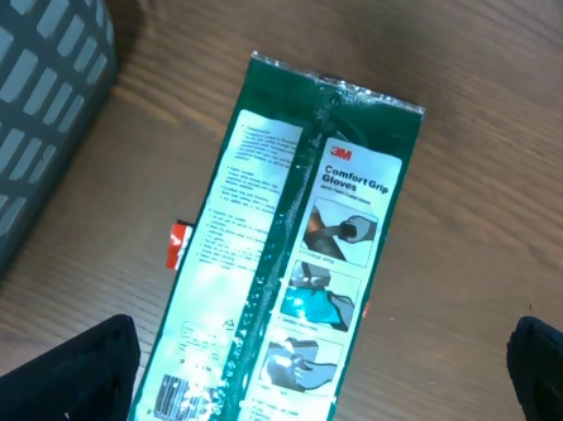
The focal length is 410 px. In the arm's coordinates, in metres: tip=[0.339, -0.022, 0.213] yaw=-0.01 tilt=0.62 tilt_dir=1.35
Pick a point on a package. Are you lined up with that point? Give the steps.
Package: pixel (251, 353)
Spot straight below the gripper: (277, 284)
Error right in the picture ≈ -0.017 m
Error up in the picture ≈ -0.047 m
Picture right, in the arm's axes = (cos(yaw), sin(yaw)) = (cos(-0.01), sin(-0.01)) = (1.000, -0.010)
Picture up, in the arm's axes = (-sin(yaw), cos(yaw)) = (0.010, 1.000)
Move = error right × picture right + error up × picture up = -0.017 × (1.000, -0.010) + (-0.047) × (0.010, 1.000) = (-0.017, -0.047) m
Target = tip + move = (0.339, -0.022) + (-0.017, -0.047) = (0.322, -0.069) m
Length of the move = √((-0.017)² + (-0.047)²) = 0.050 m
Lined up (within 0.02 m)? 0.050 ≥ 0.02, so no
